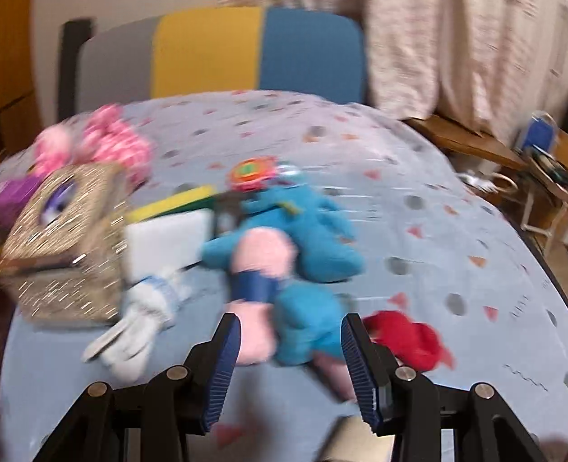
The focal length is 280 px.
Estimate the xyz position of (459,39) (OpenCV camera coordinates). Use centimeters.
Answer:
(67.7, -77.0, 73.2)

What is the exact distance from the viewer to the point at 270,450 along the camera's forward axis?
6.40 inches

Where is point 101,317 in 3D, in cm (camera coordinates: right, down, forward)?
(-17.1, 7.8, 20.9)

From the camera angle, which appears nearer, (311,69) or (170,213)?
(170,213)

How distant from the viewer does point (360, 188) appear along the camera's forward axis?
17.81 inches

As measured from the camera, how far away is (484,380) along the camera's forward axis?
20.6cm

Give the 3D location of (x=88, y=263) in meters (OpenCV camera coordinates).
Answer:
(-0.153, 0.023, 0.176)

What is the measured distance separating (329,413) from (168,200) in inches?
10.36

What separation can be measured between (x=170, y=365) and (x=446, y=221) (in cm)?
44.7

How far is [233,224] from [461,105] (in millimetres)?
1063

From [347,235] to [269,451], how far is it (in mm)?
237

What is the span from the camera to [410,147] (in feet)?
2.16

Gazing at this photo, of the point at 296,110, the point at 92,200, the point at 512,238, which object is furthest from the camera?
the point at 296,110

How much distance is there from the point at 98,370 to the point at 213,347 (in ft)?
0.63

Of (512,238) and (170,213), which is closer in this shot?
(170,213)

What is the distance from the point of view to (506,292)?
0.30 meters

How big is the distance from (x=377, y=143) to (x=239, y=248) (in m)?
0.43

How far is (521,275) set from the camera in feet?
1.09

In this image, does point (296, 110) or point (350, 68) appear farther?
point (350, 68)

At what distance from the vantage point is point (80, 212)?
0.659ft

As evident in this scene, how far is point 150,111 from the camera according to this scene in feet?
2.09

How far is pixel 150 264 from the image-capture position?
24.3 cm

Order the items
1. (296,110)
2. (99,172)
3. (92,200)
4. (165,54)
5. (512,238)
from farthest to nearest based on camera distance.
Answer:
1. (165,54)
2. (296,110)
3. (512,238)
4. (99,172)
5. (92,200)
